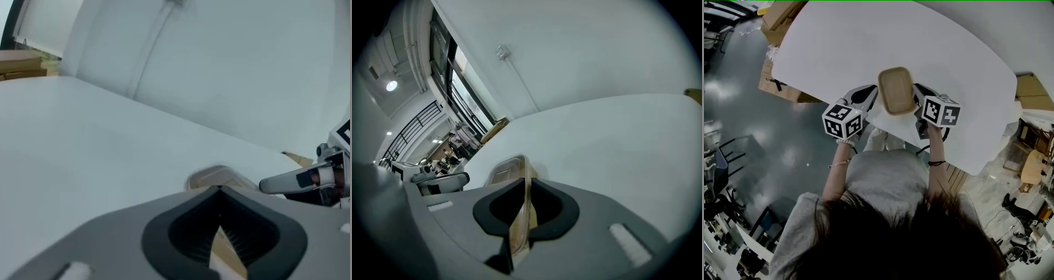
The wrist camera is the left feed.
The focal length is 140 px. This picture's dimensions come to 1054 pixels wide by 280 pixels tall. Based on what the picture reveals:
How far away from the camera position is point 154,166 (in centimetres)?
31.4

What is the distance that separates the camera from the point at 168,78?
58.5 cm

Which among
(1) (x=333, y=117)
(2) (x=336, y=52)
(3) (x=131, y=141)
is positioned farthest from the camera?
(1) (x=333, y=117)

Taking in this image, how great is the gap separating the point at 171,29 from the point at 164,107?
0.356m

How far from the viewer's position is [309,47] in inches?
17.91

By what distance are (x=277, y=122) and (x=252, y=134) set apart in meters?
0.198

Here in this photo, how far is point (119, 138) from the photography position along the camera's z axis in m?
0.346

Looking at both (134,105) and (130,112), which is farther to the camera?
(134,105)

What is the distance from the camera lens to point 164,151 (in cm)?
36.4

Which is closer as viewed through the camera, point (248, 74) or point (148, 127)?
point (148, 127)

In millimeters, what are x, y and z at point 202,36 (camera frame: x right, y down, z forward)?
(96, -459, 493)

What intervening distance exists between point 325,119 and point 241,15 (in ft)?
3.759

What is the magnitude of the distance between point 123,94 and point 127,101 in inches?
3.16

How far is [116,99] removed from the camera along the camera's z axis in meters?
0.535

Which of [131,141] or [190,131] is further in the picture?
[190,131]

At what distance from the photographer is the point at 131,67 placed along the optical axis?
55.9cm

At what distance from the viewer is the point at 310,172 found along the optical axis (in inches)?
4.78

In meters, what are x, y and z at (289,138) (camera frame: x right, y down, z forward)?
(0.832, 0.021, 0.771)

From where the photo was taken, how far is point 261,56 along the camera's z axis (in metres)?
0.517

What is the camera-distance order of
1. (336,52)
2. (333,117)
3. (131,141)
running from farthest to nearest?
(333,117)
(336,52)
(131,141)

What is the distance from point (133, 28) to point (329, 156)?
73.9 cm

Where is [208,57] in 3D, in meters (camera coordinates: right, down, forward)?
(0.138, -0.375, 0.538)

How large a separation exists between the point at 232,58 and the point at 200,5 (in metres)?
0.298
